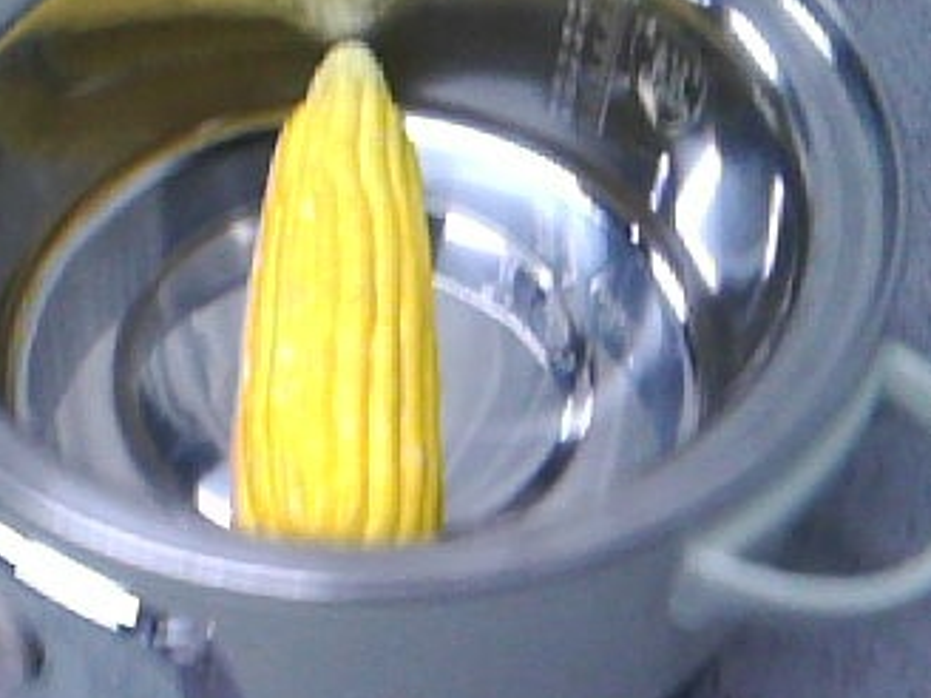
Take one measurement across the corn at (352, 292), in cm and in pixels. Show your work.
Actual size ≈ 4.7 cm
Endpoints: (248, 292), (435, 292)
Size in the image = 435 − 248 = 187 px
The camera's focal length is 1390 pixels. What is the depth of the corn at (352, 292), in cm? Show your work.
Depth = focal length × actual size ÷ size in the image = 1390 × 4.7 ÷ 187 = 34.9 cm
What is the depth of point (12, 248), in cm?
37.6
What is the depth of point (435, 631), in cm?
26.8
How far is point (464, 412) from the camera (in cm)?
38.5
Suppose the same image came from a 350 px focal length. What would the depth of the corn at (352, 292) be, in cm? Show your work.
Depth = focal length × actual size ÷ size in the image = 350 × 4.7 ÷ 187 = 8.8 cm
